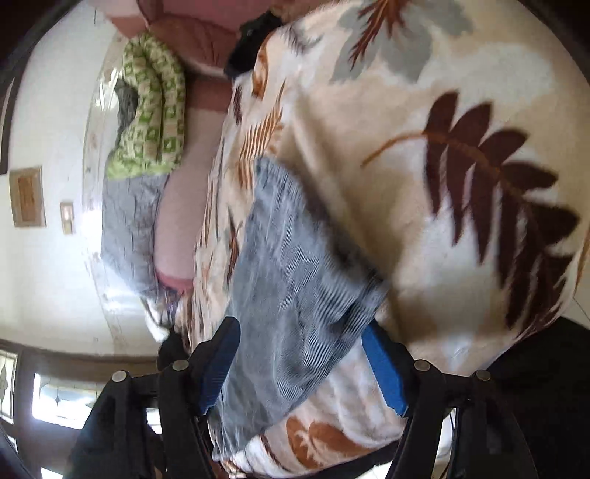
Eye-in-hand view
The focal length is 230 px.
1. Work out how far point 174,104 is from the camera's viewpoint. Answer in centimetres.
42.7 cm.
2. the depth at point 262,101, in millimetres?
271 mm.
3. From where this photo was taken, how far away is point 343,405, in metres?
0.136 m.
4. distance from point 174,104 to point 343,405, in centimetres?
69.1 cm.
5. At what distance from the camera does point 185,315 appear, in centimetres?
83.7 cm.
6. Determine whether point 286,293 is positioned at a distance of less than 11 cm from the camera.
No.
